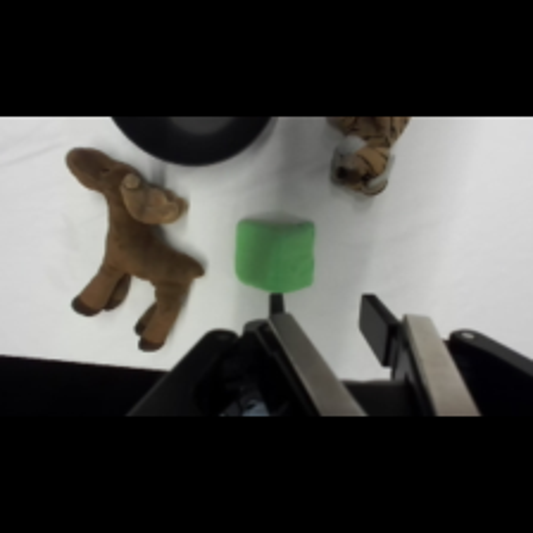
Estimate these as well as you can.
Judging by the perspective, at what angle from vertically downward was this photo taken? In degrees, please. 14 deg
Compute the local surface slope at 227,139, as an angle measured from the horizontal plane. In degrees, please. 56 deg
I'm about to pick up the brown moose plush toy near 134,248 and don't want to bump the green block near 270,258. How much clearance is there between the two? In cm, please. 3.8 cm
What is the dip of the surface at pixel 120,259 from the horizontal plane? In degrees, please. 10 deg
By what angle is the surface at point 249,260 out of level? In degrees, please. 31 deg
